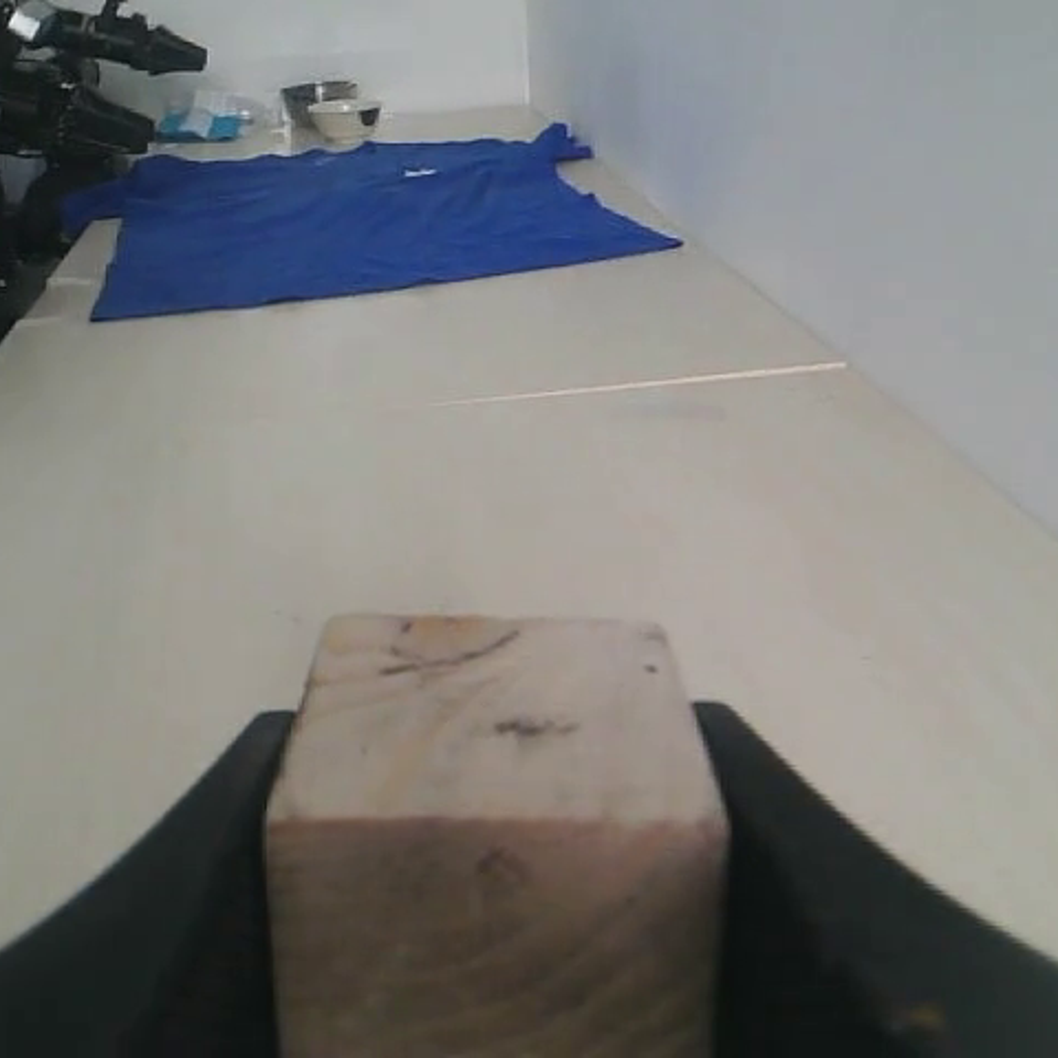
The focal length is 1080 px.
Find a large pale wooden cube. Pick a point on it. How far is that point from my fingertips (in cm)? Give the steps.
Where the fingertips would meet: at (492, 792), depth ≈ 12.0 cm
Large pale wooden cube: at (499, 825), depth ≈ 8.9 cm
Forward = object depth - fingertip depth = 8.9 - 12.0 = -3.1 cm
Right of the fingertips ≈ 0.0 cm
Down from the fingertips ≈ -0.6 cm
Distance = sqrt(forward^2 + right^2 + down^2) = sqrt((-3.1)^2 + 0.0^2 + (-0.6)^2) = 3.2 cm
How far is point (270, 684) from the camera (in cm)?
52.7
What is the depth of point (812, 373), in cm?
82.6
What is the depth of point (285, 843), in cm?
9.0
